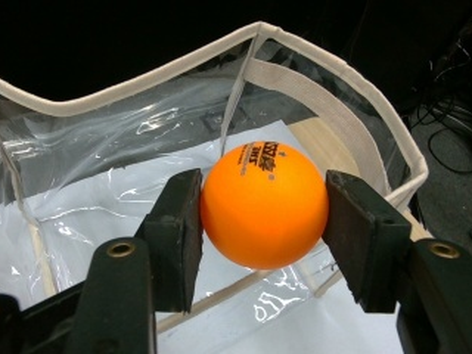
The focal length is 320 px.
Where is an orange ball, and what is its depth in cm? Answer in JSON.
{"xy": [264, 199], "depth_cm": 7.2}
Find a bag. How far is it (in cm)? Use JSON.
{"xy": [49, 171], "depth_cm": 29.8}
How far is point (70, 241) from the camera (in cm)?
33.7
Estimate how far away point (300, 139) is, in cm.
48.9
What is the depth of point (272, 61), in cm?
28.3
